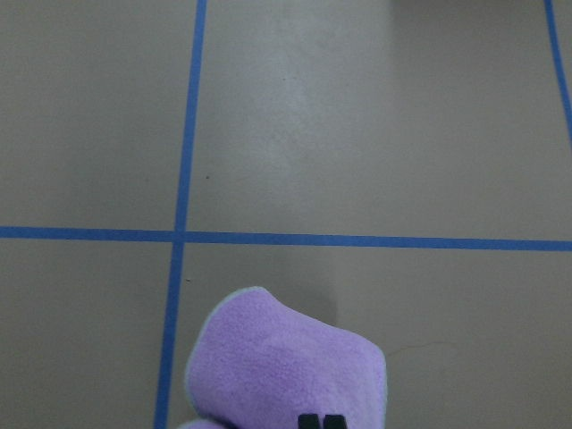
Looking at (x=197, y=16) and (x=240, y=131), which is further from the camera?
(x=197, y=16)

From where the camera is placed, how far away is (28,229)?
0.349 m

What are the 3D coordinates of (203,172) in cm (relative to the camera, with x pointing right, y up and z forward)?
(-7.7, 3.8, 38.0)

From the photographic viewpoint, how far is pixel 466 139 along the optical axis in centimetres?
41.8

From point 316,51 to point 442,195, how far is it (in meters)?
0.195

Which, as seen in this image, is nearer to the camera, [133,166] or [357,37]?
[133,166]

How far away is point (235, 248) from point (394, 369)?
17.0 centimetres

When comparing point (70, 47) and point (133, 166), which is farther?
point (70, 47)

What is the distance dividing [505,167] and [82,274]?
40.7 centimetres

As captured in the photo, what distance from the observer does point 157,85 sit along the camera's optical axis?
39.9cm

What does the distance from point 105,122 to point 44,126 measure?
5.3 cm

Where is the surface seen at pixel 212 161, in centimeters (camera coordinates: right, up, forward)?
(-6.9, 4.8, 38.4)

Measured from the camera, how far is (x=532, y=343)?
367 mm

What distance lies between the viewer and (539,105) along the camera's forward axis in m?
0.440

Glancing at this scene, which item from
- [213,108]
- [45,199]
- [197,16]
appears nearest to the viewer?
[45,199]

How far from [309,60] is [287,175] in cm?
13.0

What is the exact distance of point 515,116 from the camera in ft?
1.419

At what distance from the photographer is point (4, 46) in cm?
39.4

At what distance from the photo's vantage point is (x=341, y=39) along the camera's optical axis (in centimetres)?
43.7

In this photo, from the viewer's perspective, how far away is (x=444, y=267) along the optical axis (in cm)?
37.8

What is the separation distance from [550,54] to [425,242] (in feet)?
0.906

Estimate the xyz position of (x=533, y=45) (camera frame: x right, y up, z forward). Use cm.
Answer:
(27.6, 18.9, 46.2)

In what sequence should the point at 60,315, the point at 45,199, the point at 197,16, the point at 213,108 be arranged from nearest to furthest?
the point at 60,315
the point at 45,199
the point at 213,108
the point at 197,16
